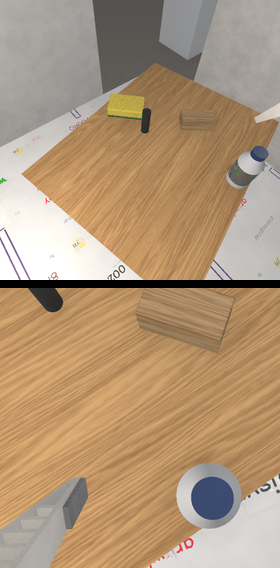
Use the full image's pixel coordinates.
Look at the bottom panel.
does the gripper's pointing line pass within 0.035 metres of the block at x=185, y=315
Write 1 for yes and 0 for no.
0
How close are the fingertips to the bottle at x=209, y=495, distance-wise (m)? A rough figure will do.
roughly 0.11 metres
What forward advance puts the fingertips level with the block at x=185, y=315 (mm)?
The block at x=185, y=315: 237 millimetres.
